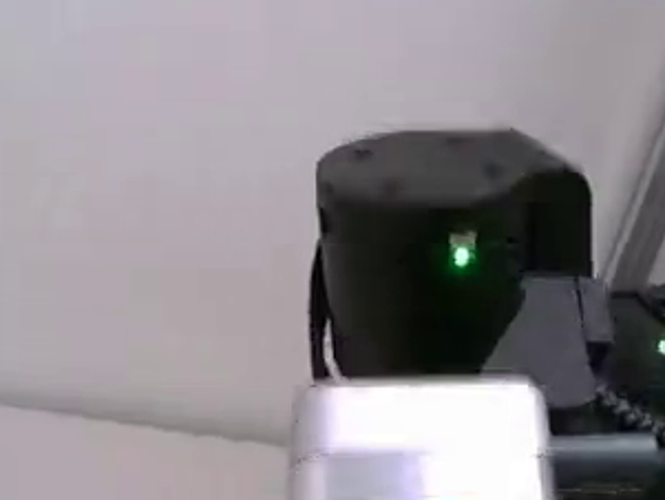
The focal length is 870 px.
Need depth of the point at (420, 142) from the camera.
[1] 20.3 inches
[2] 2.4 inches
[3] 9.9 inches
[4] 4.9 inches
[3] 9.9 inches
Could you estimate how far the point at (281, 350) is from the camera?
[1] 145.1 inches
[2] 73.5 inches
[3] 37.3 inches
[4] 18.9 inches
[3] 37.3 inches
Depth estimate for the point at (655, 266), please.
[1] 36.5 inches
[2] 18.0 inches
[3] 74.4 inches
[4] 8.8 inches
[1] 36.5 inches
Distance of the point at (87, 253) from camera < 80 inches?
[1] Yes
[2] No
[1] Yes
